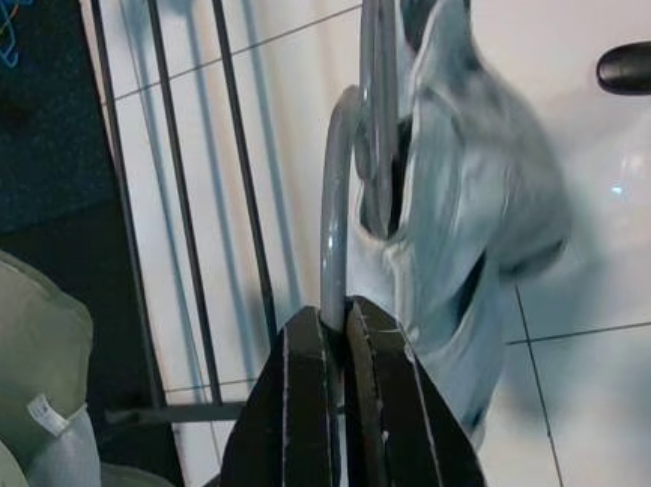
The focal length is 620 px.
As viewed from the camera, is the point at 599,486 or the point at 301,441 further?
the point at 599,486

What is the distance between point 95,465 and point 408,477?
1.221 feet

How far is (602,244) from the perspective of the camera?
0.84 metres

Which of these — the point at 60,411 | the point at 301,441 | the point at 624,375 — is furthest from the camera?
the point at 624,375

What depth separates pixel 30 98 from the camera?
44.02 inches

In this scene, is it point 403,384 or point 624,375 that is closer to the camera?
point 403,384

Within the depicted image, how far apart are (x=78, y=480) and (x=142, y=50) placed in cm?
83.7

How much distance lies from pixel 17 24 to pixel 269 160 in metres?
0.59

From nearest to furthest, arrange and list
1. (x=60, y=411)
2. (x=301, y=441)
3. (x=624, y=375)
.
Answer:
(x=301, y=441) → (x=60, y=411) → (x=624, y=375)

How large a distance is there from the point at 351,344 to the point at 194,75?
99.3 cm

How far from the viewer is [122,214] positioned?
3.463ft

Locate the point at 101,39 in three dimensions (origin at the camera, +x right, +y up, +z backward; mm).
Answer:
(-392, 357, -1035)

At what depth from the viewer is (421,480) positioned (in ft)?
0.22

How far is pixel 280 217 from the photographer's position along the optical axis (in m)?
0.98

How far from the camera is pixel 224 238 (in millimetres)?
1004

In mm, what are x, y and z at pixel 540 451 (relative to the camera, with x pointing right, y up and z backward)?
(303, -295, -882)

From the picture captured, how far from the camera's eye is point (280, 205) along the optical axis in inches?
38.69

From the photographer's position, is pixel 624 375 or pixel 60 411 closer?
pixel 60 411

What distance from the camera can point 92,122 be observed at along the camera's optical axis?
42.10 inches

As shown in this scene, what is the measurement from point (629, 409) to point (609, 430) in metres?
0.04

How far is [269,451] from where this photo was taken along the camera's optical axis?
0.07 m

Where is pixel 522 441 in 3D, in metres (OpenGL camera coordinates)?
(0.280, -0.282, -0.889)

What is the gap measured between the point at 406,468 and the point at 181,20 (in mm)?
1063
